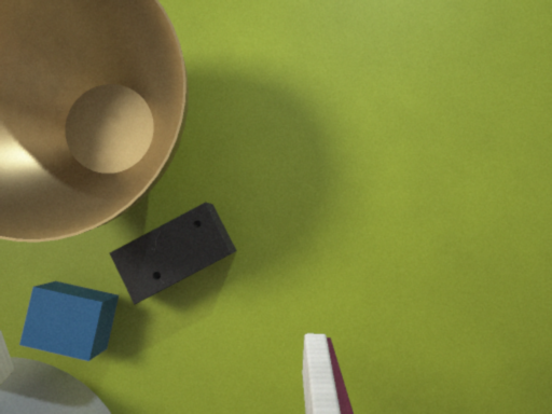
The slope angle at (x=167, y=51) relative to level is 62 degrees.
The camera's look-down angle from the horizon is 87 degrees.
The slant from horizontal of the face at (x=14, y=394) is 90 degrees.
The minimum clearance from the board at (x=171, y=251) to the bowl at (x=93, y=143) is 0.02 metres.
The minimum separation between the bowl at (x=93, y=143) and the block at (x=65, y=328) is 0.05 metres.
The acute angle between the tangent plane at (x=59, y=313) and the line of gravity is 90 degrees.
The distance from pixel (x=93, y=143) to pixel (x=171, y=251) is 0.09 metres.
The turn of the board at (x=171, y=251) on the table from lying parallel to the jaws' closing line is 28 degrees.
